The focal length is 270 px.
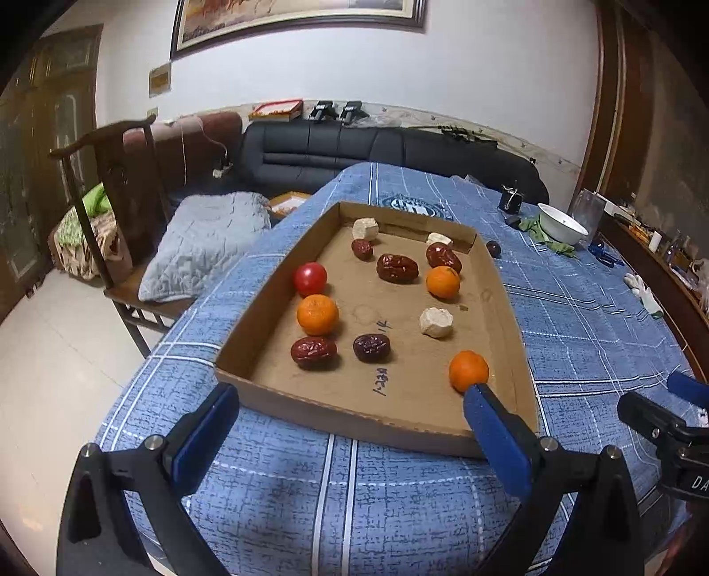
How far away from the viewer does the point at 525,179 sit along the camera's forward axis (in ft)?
3.817

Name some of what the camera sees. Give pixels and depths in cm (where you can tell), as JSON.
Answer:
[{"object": "large framed painting", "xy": [292, 17]}, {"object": "dark wooden chair", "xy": [111, 185]}, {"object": "black leather sofa", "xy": [355, 146], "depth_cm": 126.1}, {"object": "grey cushion", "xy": [204, 239], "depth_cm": 65.2}, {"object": "white wall", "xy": [465, 71]}]

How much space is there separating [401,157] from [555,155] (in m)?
1.051

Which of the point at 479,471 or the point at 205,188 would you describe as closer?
the point at 479,471

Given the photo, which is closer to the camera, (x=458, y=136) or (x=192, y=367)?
(x=192, y=367)

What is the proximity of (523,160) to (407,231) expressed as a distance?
4.599 ft

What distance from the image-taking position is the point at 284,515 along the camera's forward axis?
10.4cm

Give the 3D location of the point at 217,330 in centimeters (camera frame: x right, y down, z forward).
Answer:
(-10.5, 2.0, 19.9)

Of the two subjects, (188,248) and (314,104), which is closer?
(188,248)

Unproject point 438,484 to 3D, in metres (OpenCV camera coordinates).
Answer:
(0.050, 0.100, 0.123)

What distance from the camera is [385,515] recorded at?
0.107 metres

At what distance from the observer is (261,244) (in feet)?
1.037

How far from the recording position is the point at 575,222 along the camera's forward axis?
19.52 inches

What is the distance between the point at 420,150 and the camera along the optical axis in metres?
1.221

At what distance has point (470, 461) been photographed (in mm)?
137

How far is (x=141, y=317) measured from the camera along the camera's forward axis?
0.679m

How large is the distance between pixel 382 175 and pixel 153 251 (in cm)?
82.3

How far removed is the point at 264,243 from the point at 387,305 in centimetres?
17.3
